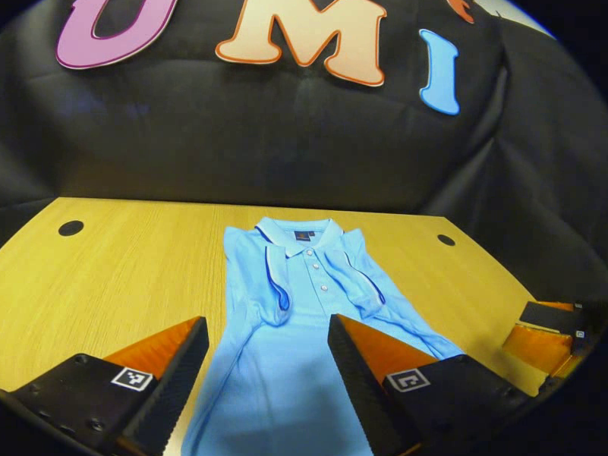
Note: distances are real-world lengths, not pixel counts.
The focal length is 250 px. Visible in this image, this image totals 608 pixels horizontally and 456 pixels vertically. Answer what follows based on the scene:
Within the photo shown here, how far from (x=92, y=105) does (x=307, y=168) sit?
0.455 metres

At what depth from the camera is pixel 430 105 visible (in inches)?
17.61

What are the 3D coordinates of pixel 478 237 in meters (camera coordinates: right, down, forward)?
(0.748, 0.055, 0.838)

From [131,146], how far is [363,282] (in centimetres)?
46.2

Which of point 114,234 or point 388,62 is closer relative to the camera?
point 114,234

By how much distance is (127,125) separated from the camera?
1.019 feet

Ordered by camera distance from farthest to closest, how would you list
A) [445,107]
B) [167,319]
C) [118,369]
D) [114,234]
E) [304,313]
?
[445,107] > [114,234] > [304,313] > [167,319] > [118,369]

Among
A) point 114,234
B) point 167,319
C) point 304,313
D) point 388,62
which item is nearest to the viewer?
point 167,319

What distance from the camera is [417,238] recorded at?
48.2cm

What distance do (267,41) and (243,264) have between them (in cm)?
41.9

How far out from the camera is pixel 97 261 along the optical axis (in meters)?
0.239

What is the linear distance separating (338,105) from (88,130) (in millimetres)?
485

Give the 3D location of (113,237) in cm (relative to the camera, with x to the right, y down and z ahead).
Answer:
(-29.2, 1.9, 29.1)

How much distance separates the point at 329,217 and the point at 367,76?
13.53 inches

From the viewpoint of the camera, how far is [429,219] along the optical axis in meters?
0.603

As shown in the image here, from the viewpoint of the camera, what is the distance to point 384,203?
22.90 inches

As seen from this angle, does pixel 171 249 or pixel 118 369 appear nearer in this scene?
pixel 118 369

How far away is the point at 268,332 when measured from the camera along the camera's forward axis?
221mm

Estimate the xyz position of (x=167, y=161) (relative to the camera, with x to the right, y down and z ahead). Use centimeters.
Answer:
(-25.0, -14.1, 38.2)

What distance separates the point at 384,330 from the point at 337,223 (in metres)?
0.276

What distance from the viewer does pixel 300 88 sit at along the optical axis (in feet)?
1.207

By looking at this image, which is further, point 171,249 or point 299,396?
point 171,249

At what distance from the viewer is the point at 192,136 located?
1.206 feet
